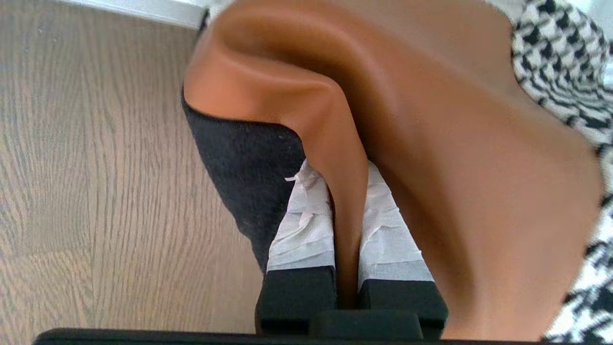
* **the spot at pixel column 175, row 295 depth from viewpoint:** 15 in.
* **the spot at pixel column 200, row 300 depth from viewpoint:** 16 in.
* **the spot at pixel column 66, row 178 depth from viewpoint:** 11 in.
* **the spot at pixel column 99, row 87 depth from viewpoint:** 11 in.
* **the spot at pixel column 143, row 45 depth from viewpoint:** 11 in.
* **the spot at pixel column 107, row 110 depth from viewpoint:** 11 in.
